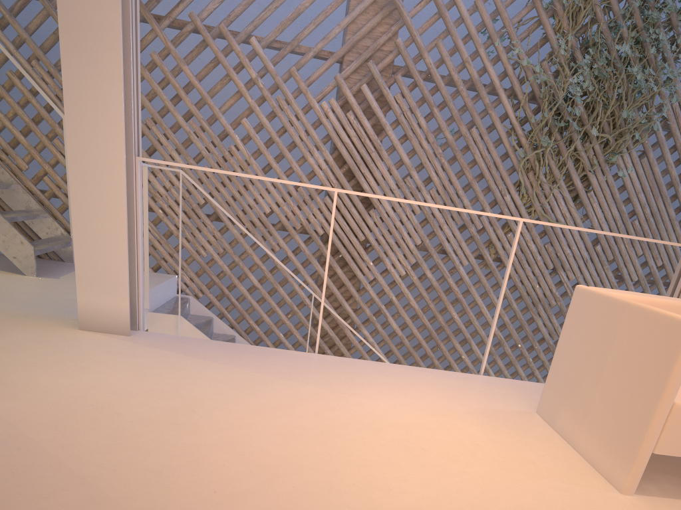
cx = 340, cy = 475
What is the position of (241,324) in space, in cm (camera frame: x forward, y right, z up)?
(459, -83, 126)

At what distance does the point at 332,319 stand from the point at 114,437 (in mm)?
2323

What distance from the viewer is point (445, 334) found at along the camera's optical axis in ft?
15.4

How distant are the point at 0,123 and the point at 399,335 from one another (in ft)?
7.15

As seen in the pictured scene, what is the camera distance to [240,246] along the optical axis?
4.32m

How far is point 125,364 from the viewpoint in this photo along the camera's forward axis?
4.65 ft

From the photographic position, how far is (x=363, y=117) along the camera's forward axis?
2670 mm

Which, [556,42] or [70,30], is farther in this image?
[556,42]

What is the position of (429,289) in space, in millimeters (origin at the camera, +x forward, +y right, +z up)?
(3154, 516, 1071)

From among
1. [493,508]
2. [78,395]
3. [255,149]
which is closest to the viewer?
[493,508]

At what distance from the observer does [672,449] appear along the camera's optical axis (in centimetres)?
107

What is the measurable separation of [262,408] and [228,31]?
2207 millimetres

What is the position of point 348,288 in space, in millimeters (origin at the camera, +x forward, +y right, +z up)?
(3033, 42, 1034)

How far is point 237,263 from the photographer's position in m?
2.89

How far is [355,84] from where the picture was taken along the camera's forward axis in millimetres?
2681

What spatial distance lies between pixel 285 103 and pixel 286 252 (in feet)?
2.16

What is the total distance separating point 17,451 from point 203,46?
98.3 inches

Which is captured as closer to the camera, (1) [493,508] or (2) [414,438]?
(1) [493,508]

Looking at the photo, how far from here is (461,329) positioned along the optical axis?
3234 millimetres

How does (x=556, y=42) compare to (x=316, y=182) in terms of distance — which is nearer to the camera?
(x=556, y=42)

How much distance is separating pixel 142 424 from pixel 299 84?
2298 millimetres

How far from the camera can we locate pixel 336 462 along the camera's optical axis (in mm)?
1056

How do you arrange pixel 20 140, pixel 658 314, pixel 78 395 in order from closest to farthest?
pixel 658 314
pixel 78 395
pixel 20 140
